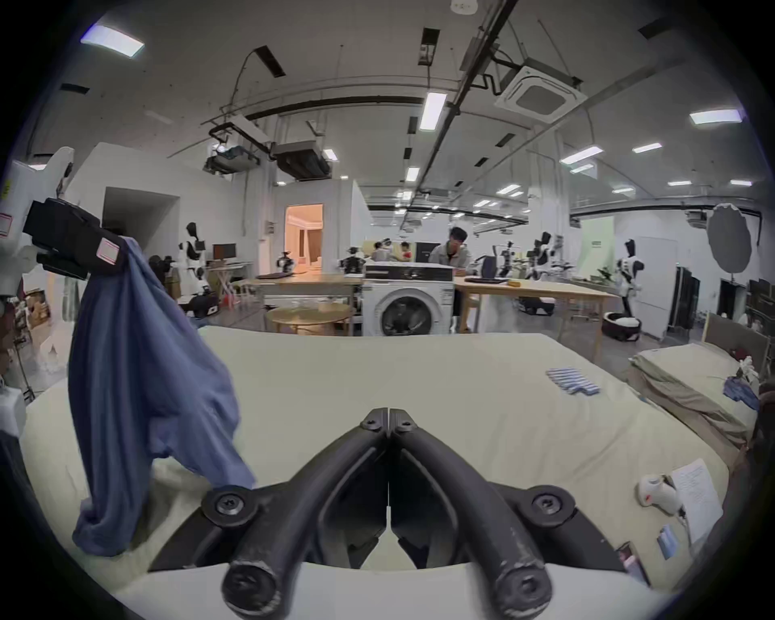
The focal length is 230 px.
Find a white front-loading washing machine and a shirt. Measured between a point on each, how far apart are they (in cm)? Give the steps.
White front-loading washing machine: pixel (407, 298), depth: about 146.3 cm
Shirt: pixel (440, 257), depth: about 253.4 cm
Offset in the image plane: about 70.8 cm
Depth offset = 253.4 - 146.3 = 107.1 cm
Total distance = sqrt(offset in the image plane^2 + depth offset^2) = sqrt(70.8^2 + 107.1^2) = 128.4 cm
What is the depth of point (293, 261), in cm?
361.4
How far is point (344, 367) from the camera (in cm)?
68.5
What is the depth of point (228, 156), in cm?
364.5
